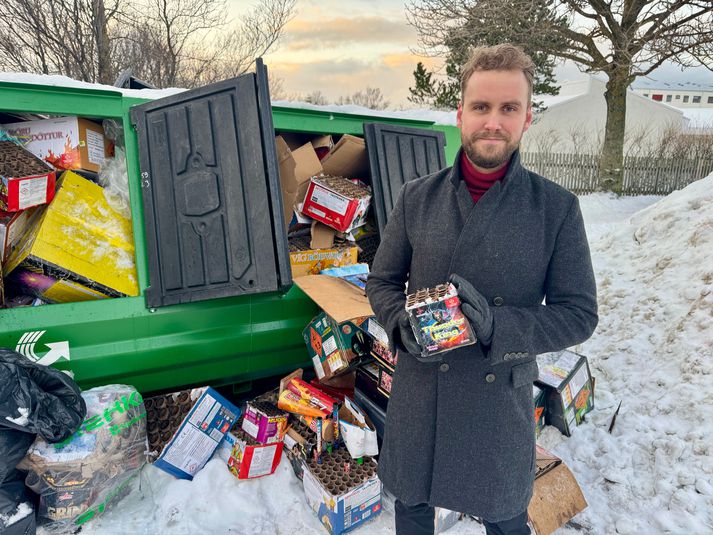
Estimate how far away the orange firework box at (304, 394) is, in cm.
246.3
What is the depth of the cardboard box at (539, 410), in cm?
277.3
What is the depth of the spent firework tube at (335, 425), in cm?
241.8
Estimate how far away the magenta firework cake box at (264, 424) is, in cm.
243.9
